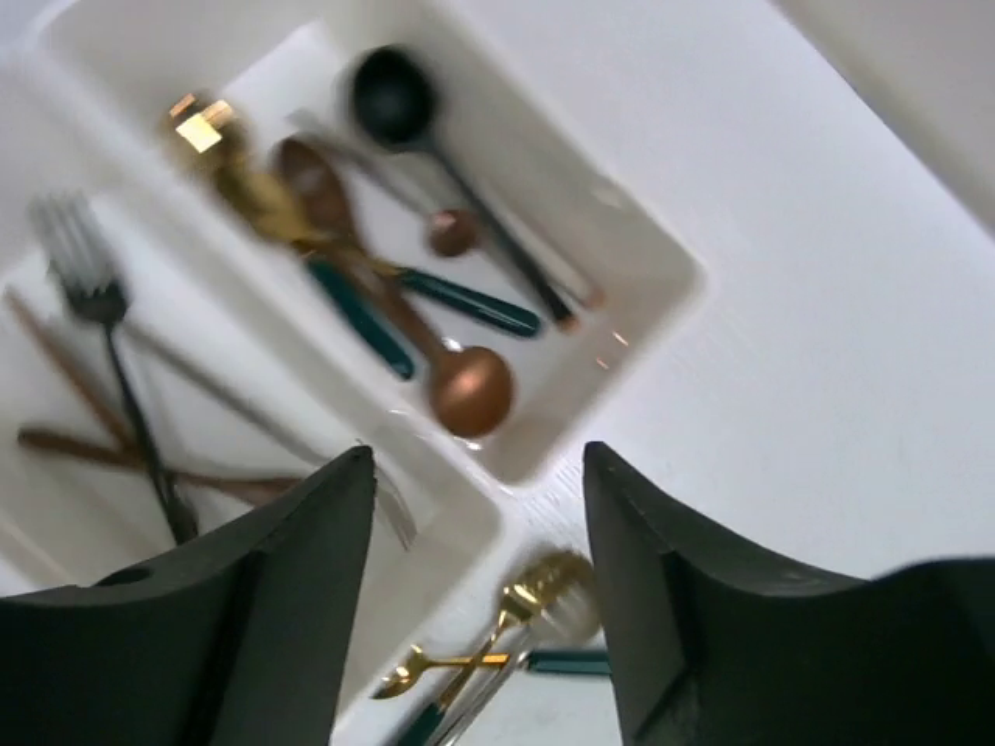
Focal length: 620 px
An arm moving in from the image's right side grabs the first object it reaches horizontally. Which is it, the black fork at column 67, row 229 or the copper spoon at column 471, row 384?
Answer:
The copper spoon.
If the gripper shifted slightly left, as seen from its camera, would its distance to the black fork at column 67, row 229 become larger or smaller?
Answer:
Smaller.
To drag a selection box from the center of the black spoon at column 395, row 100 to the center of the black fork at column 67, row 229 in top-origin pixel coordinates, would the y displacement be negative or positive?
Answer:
Positive.
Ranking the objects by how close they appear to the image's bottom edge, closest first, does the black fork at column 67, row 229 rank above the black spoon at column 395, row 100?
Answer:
Yes.
